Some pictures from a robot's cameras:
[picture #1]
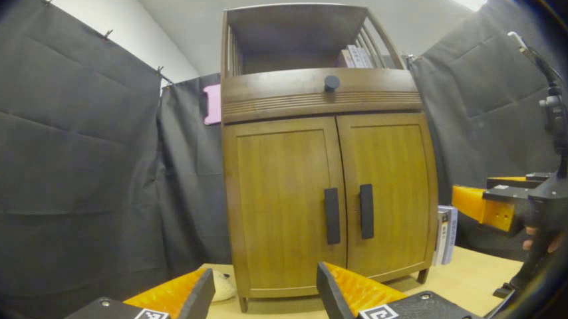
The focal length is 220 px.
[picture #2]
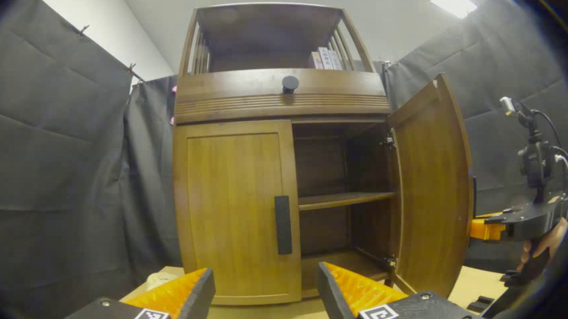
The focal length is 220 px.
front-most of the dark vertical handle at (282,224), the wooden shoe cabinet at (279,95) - the dark vertical handle
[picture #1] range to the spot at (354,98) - 557 millimetres
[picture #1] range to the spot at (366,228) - 476 millimetres
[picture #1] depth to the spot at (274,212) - 515 millimetres
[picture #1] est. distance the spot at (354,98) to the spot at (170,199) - 1146 millimetres
